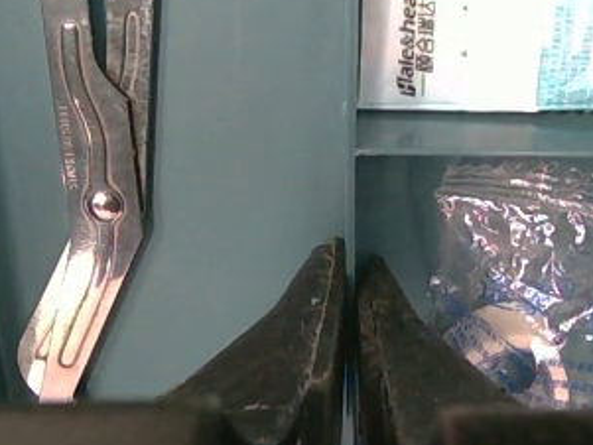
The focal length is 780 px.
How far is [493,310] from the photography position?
142mm

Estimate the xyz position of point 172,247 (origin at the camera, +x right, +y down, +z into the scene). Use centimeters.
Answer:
(-2.3, 0.4, 14.6)

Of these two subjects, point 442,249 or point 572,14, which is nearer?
point 572,14

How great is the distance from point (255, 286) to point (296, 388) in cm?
6.6

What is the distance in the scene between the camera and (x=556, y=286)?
137mm

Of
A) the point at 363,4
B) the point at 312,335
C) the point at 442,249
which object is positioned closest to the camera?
the point at 312,335

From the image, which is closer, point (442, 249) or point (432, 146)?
point (432, 146)

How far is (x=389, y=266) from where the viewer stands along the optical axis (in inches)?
5.76

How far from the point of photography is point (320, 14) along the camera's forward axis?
12.7cm

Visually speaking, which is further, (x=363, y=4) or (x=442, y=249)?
(x=442, y=249)

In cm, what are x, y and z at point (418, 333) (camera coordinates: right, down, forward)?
(1.6, 1.4, 10.1)

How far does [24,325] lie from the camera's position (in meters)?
0.158

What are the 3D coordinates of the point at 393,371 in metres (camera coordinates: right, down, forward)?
(0.011, 0.017, 0.088)

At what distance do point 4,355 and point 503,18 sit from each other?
11.8 centimetres

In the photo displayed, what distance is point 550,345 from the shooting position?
140 mm

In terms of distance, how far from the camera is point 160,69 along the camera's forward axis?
0.133 meters

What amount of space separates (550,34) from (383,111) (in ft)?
0.098

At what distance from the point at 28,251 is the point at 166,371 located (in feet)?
0.121

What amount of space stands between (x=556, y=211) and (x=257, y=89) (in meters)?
0.056

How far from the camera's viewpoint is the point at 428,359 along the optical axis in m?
0.092

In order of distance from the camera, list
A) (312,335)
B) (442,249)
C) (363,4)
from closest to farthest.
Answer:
(312,335) → (363,4) → (442,249)

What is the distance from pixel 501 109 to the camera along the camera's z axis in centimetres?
12.4
